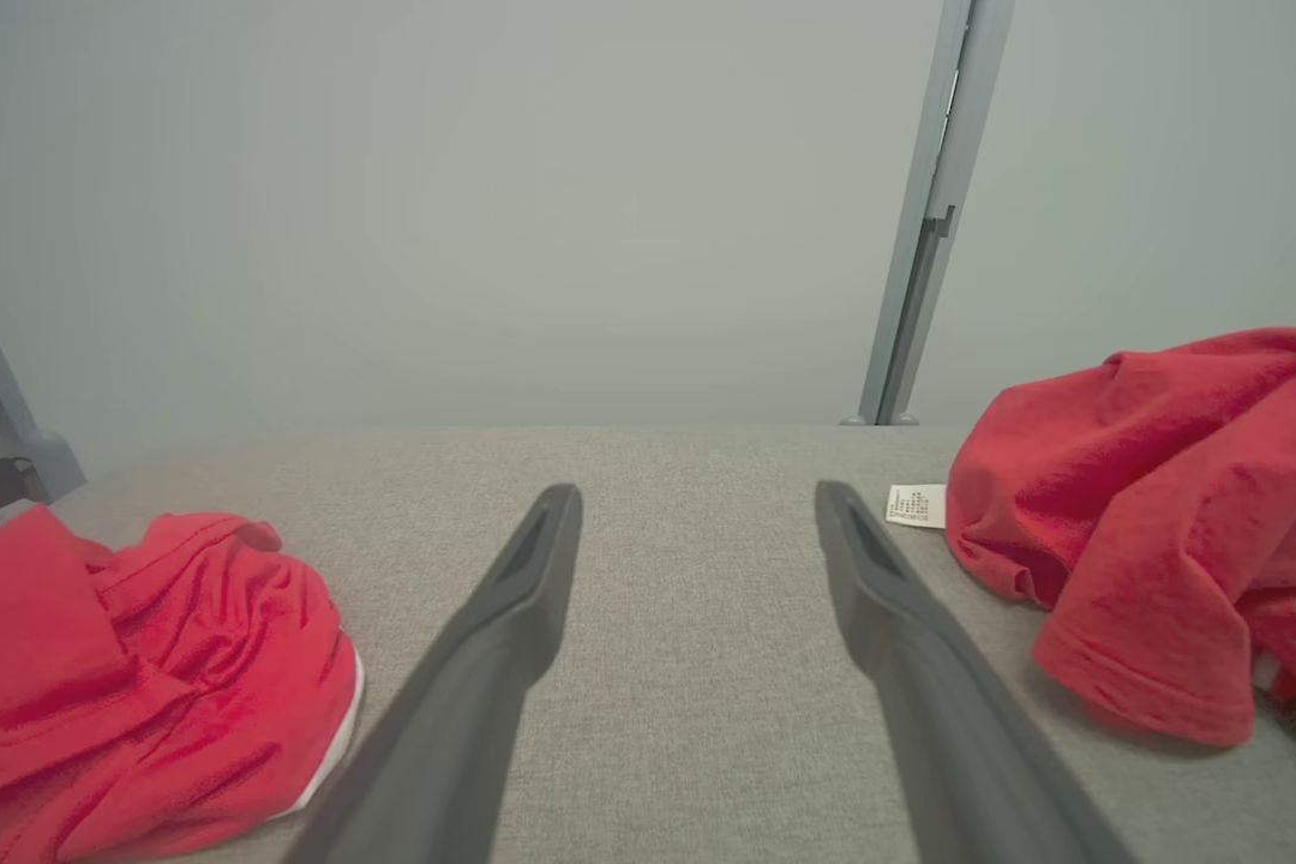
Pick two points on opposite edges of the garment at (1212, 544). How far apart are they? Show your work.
Actual span: about 15.7 cm
Edge pixels: (1190, 343), (1234, 744)
Span in pixels = sqrt((1234 - 1190)^2 + (744 - 343)^2) = 403 px
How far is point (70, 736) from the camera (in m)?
0.157
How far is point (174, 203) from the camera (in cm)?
53.2
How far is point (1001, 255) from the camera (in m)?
0.702
